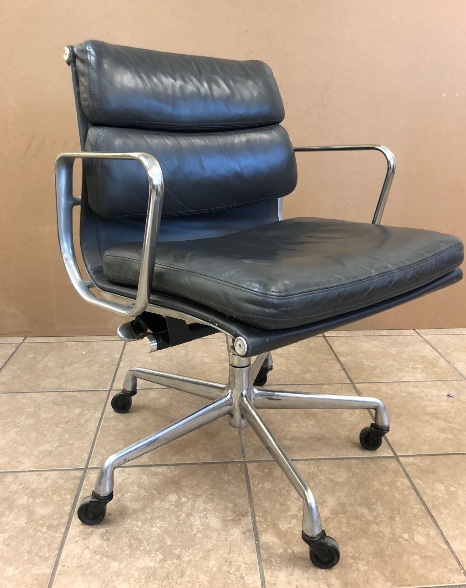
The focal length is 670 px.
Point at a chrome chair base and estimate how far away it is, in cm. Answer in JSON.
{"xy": [240, 417], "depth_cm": 127.6}
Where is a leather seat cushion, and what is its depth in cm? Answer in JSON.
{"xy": [293, 268], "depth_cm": 96.6}
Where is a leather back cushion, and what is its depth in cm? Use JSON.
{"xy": [189, 169], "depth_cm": 126.7}
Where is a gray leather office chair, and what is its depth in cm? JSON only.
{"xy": [221, 242], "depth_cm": 117.1}
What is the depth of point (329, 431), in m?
1.39
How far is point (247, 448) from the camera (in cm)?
133.2
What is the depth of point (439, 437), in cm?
138.2
